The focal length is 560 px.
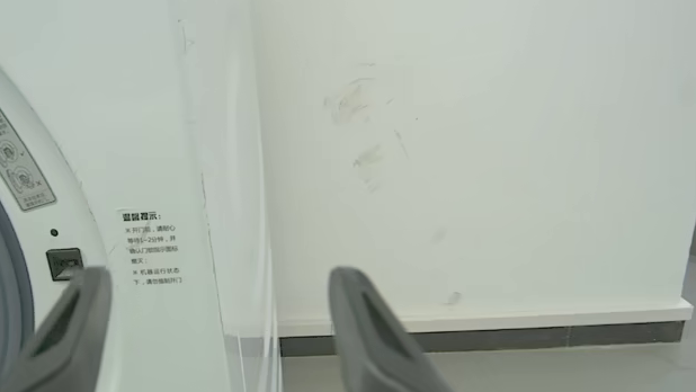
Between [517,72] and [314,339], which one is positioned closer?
[517,72]

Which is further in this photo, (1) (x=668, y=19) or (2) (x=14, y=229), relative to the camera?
(1) (x=668, y=19)

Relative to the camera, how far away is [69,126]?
11.16 inches

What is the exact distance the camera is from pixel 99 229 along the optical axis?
30.3 centimetres

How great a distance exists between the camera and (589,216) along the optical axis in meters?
1.012

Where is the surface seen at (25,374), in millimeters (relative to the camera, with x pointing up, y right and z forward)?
(-26, -46, 71)

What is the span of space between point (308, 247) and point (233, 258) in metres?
0.604

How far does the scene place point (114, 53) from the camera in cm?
27.5

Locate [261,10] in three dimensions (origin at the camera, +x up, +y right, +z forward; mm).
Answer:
(279, -131, 860)

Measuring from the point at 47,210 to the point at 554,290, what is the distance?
0.916 metres

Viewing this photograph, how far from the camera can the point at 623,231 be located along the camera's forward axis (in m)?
1.024

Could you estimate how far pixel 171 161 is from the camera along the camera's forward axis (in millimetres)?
296

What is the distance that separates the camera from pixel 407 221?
99.4cm

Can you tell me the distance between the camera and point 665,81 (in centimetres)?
96.1

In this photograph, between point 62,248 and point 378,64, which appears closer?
point 62,248

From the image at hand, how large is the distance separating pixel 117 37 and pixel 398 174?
2.374 feet

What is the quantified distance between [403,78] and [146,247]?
678 millimetres

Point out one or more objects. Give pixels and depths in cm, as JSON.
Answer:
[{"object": "white wall", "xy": [485, 78], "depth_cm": 93.5}]
